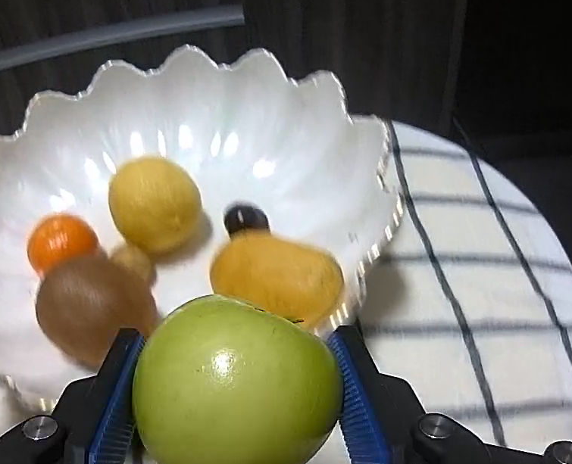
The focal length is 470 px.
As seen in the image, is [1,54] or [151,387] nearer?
[151,387]

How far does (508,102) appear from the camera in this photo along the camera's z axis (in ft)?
2.249

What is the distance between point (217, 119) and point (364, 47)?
573 millimetres

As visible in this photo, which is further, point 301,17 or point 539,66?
point 301,17

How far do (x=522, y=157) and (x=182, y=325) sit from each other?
721 mm

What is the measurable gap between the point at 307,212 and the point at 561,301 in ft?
0.574

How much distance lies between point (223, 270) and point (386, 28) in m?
0.718

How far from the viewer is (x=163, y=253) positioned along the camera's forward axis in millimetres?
287

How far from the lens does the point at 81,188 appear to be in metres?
0.329

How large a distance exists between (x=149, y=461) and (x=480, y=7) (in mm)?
797

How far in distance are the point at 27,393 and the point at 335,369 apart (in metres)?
0.137

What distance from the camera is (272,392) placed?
0.088 metres

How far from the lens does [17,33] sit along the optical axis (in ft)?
2.278

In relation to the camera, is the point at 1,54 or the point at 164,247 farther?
the point at 1,54

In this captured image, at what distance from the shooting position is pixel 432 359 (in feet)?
0.785

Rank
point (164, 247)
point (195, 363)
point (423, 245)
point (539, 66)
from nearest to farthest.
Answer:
point (195, 363) < point (164, 247) < point (423, 245) < point (539, 66)

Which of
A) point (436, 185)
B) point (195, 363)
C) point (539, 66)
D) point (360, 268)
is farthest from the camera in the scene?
point (539, 66)

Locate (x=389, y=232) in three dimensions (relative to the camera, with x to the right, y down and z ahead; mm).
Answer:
(48, 1, 212)

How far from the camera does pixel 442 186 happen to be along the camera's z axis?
12.93 inches

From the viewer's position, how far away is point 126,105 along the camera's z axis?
1.131 feet

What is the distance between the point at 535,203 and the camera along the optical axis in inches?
26.09

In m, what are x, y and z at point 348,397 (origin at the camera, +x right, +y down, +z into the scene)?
(0.014, 0.037, 0.099)

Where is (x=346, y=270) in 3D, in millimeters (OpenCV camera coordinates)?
(30, 19, 230)
